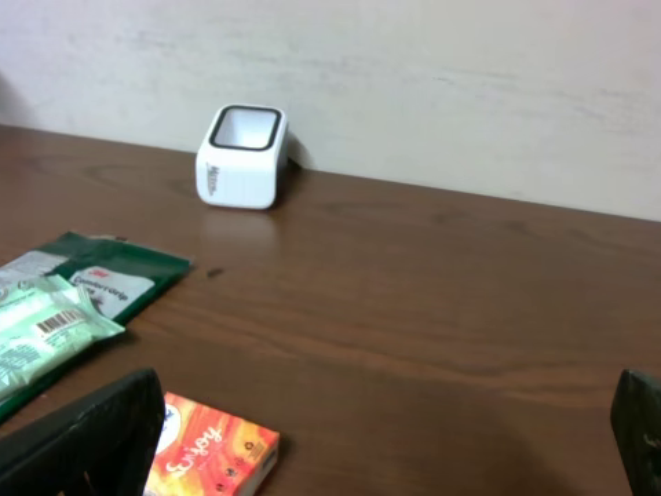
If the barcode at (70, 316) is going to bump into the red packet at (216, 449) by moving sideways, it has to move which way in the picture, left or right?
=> Right.
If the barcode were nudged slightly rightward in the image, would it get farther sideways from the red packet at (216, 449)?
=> No.
